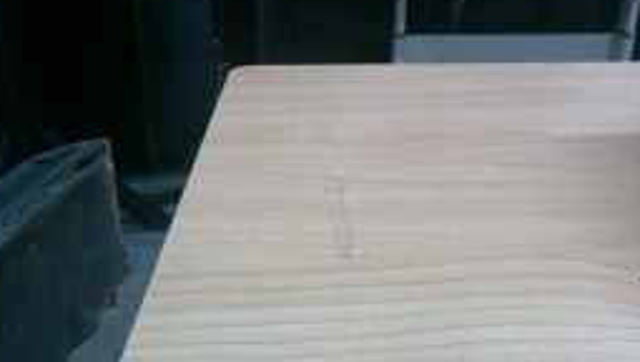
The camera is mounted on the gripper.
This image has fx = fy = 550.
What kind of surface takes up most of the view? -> It is a pale tabletop with a wood-grain look and a faint greyish mark on it.
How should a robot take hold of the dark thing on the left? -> Grip it gently away from its ragged edge, so that it doesn't get torn further.
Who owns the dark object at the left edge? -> Can't tell from the photo.
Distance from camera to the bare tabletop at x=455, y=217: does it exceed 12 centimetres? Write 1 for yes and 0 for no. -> 1
